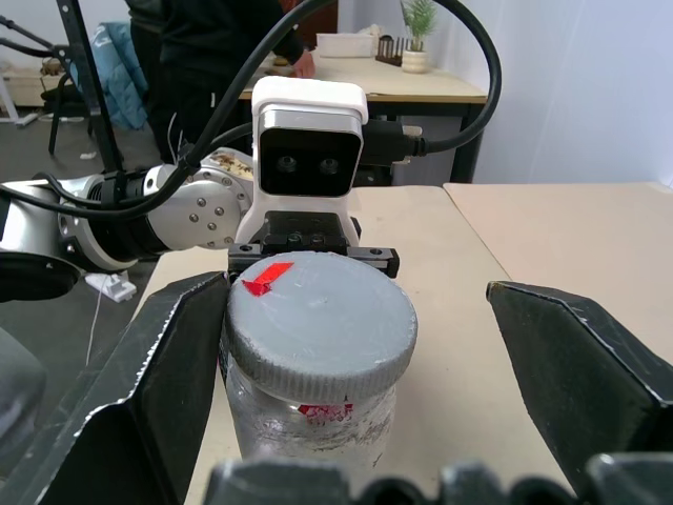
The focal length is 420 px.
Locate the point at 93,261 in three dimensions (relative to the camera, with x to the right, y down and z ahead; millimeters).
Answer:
(-153, 4, 266)

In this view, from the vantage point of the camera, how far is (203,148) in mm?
185

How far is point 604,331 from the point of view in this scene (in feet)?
0.219

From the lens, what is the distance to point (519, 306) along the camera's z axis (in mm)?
87

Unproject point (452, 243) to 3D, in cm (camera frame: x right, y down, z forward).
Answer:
(15.3, -1.5, 51.5)

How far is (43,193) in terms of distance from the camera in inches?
10.07

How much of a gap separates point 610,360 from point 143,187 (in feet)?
0.838

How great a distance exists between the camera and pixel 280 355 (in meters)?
0.086

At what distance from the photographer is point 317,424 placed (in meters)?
0.091

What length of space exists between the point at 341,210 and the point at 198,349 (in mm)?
130

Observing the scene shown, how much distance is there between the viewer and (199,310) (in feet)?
0.251

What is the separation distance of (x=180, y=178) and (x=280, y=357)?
0.457 feet

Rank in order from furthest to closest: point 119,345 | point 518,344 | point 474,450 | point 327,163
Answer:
1. point 474,450
2. point 327,163
3. point 518,344
4. point 119,345

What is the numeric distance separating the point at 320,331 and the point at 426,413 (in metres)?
0.236

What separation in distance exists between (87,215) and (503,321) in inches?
8.80

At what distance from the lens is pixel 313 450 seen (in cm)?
9.7

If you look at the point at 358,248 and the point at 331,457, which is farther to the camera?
the point at 358,248

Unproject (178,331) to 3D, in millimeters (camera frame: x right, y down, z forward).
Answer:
(-25, 12, 67)

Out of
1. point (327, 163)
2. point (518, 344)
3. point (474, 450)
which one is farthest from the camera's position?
point (474, 450)

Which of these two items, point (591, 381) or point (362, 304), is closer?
point (591, 381)

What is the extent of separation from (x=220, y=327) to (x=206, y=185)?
17.1cm

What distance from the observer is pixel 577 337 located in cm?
6.9
